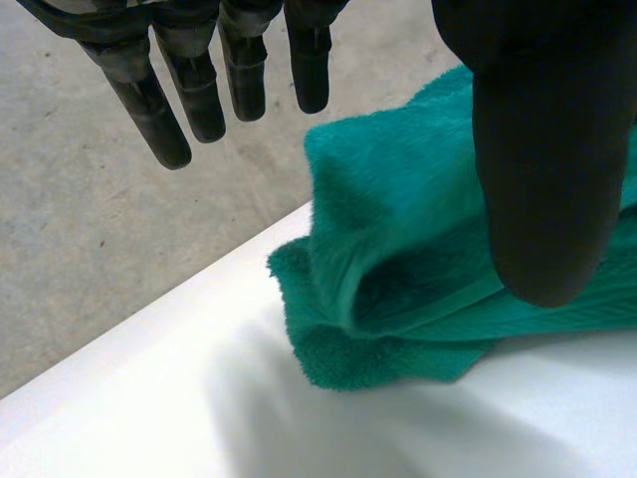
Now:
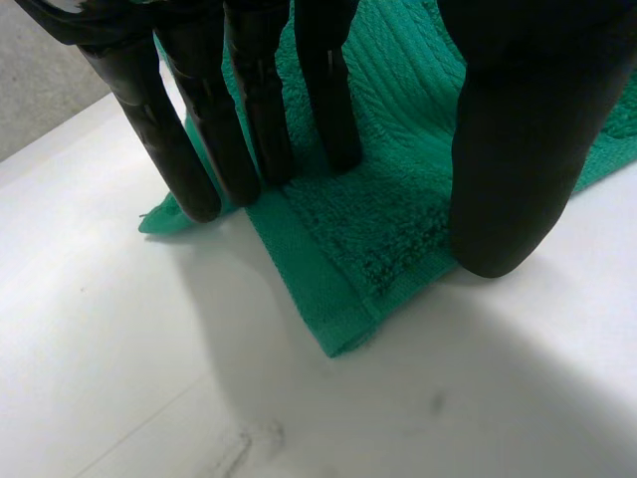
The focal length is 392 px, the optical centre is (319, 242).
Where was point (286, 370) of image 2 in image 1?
out of view
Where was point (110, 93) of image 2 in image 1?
[94, 340]
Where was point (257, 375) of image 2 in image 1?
out of view
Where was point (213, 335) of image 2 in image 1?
out of view
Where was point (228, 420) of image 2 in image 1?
out of view
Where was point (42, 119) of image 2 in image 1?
[14, 375]
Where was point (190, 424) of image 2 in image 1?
out of view
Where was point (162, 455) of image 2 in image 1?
out of view
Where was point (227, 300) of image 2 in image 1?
out of view
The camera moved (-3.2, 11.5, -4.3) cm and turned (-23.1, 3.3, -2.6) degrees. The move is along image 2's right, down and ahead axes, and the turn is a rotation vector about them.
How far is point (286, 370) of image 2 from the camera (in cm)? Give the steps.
Match in image 1: out of view, so can't triangulate
Depth: about 11.2 cm
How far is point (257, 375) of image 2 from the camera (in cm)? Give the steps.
Match in image 1: out of view, so can't triangulate
Depth: about 11.4 cm
